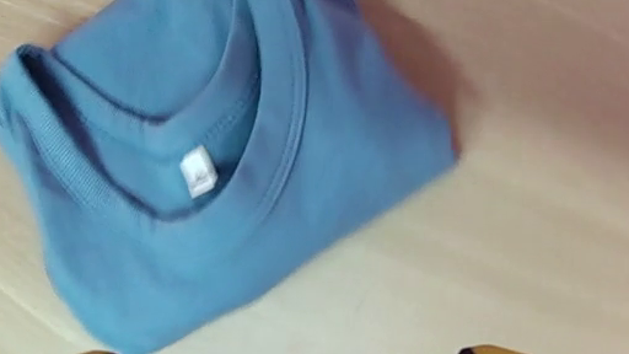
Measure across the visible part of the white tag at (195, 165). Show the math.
Real size ≈ 2.1 cm
Edge pixels: (189, 150), (206, 193)
Size in pixels = √((206 − 189)² + (193 − 150)²) = 46 px
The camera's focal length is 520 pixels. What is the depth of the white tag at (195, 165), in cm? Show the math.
Depth = focal length × real size / size in pixels = 520 × 2.1 / 46 = 23.7 cm
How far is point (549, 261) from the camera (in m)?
0.208
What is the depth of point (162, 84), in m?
0.250
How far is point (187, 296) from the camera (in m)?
0.245
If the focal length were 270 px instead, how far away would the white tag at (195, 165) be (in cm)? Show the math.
Depth = focal length × real size / size in pixels = 270 × 2.1 / 46 = 12.3 cm
